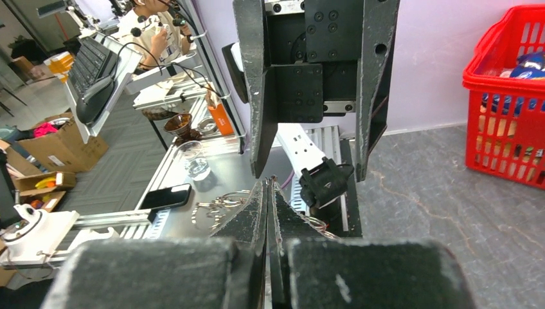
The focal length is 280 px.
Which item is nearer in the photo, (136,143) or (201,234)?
(201,234)

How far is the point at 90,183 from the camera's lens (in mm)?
2467

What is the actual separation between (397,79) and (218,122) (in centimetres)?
55.2

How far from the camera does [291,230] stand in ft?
0.27

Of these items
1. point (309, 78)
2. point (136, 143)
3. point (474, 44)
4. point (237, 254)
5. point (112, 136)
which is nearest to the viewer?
point (237, 254)

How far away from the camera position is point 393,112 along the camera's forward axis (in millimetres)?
793

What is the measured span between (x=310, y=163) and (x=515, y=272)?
14.77 inches

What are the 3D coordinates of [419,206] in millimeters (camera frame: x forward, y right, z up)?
(574, 309, -108)

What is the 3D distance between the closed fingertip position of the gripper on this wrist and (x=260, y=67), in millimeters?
83

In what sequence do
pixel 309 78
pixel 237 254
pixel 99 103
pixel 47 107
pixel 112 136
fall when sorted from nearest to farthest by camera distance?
pixel 237 254 → pixel 309 78 → pixel 99 103 → pixel 112 136 → pixel 47 107

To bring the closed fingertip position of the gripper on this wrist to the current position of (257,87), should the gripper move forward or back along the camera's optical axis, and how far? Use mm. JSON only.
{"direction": "forward", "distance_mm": 32}

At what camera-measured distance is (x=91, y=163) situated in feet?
8.71

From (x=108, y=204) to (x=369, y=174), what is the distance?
215.6 cm

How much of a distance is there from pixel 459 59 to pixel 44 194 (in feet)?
9.76

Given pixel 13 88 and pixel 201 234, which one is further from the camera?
pixel 13 88

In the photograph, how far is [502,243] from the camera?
481mm

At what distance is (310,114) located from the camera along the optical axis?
226 millimetres

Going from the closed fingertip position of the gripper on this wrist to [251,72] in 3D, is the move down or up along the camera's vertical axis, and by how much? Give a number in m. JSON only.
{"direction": "up", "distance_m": 0.073}

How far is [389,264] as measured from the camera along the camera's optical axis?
0.106ft

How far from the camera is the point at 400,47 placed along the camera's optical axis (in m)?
0.68

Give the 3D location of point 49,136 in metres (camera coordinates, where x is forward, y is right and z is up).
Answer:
(2.377, -1.921, 0.164)

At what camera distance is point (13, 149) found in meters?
2.51

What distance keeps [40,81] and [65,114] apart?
333.8 centimetres

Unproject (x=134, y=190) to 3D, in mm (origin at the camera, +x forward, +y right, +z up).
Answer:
(2206, -1099, -286)

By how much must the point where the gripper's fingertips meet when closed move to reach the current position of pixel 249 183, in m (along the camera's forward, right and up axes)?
(0.607, -0.057, -0.059)

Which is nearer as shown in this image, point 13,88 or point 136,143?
point 136,143

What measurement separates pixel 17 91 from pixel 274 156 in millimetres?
6148
